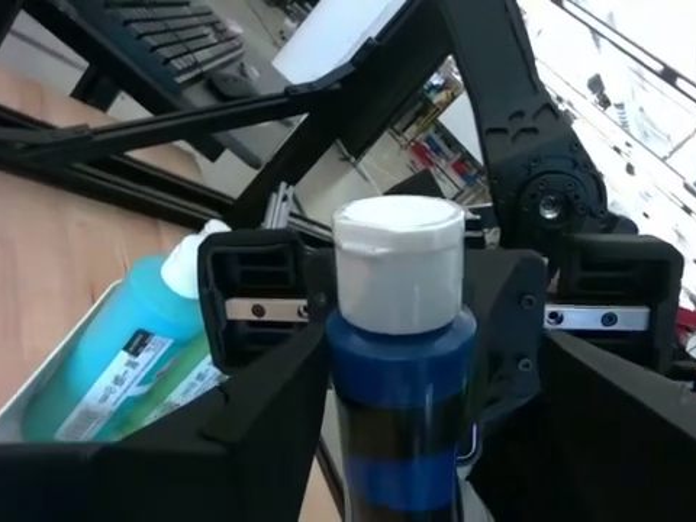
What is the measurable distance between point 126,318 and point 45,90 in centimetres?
42.4

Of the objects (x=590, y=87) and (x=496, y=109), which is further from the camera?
(x=590, y=87)

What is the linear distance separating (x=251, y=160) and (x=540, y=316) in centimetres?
58.0

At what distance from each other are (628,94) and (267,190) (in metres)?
4.421

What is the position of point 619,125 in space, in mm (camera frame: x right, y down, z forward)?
(2452, -1226, 4007)

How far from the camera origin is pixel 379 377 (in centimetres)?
9.2

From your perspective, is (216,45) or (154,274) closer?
(154,274)

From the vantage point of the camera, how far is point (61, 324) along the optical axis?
0.367m

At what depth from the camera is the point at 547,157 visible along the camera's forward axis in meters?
0.227

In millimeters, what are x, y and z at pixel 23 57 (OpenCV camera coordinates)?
(-462, -292, 717)

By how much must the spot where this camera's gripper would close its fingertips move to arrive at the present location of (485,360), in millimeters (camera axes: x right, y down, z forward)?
(19, 9, 25)

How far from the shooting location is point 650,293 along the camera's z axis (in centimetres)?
16.6

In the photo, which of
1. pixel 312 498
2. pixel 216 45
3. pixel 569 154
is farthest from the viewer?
pixel 216 45

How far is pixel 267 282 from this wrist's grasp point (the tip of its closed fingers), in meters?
0.112

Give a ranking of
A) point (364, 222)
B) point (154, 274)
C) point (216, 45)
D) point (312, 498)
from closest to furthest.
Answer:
1. point (364, 222)
2. point (154, 274)
3. point (312, 498)
4. point (216, 45)

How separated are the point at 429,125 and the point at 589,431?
478.1cm

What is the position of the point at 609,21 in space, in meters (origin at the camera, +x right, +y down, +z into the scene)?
(2.253, -2.071, 3.829)

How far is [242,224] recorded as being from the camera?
59.5 centimetres

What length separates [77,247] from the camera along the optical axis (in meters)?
0.431

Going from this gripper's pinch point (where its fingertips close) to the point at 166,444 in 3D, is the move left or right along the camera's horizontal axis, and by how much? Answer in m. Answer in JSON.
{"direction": "left", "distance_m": 0.043}

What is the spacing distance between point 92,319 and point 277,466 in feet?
0.837

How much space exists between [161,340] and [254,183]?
34.5 cm

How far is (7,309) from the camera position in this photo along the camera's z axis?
348 mm

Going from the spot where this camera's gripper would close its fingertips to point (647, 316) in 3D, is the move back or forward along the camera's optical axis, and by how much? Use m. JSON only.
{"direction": "forward", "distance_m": 0.057}

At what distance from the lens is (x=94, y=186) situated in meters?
0.480

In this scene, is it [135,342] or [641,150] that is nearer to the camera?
[135,342]

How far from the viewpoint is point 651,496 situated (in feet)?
0.209
